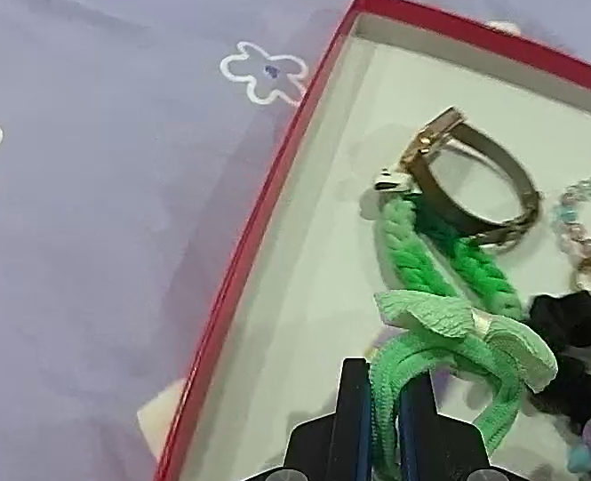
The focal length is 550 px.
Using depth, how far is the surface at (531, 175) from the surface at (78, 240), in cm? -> approx. 19.5 cm
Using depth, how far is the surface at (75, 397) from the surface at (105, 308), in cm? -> approx. 3.2 cm
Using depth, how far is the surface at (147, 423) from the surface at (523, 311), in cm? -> approx. 13.3 cm
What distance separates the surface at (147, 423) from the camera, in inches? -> approx. 6.2 in
